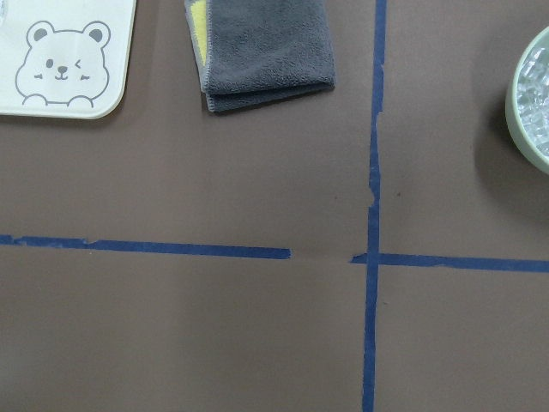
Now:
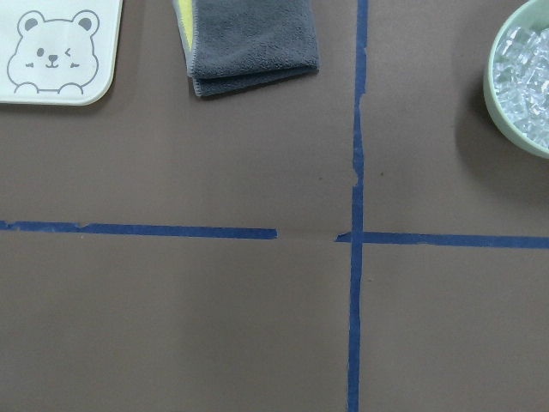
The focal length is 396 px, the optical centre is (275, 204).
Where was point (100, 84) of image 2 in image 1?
[111, 97]
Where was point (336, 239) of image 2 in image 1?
[351, 261]
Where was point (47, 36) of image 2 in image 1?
[57, 47]
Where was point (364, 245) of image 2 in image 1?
[380, 266]
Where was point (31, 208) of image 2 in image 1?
[38, 222]
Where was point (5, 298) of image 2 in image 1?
[10, 315]
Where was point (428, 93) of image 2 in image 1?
[447, 112]
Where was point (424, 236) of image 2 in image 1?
[441, 259]
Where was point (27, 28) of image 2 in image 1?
[36, 39]
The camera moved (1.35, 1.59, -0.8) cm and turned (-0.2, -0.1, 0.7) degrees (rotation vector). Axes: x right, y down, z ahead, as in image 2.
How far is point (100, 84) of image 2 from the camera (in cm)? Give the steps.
In image 1: (111, 97)
Lens distortion: small
With the camera's turn undone = (111, 97) rotated by (0.2, 0.1, -0.7) degrees = (110, 98)
Parallax in y = 98 - 84 = 14 px
Pixels from centre = 98 - 204 = -106 px
Depth = (focal length × move down - pixels from centre × move ahead) / parallax = (396 × 1.59 - (-106) × (-0.8)) / 14 = (629.64 - 84.8) / 14 = 544.84 / 14 = 38.9 cm
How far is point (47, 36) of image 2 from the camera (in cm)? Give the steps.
In image 1: (57, 47)
Lens distortion: small
With the camera's turn undone = (57, 47) rotated by (0.2, 0.1, -0.7) degrees = (56, 48)
Parallax in y = 48 - 36 = 12 px
Pixels from centre = 48 - 204 = -156 px
Depth = (focal length × move down - pixels from centre × move ahead) / parallax = (396 × 1.59 - (-156) × (-0.8)) / 12 = (629.64 - 124.8) / 12 = 504.84 / 12 = 42.1 cm
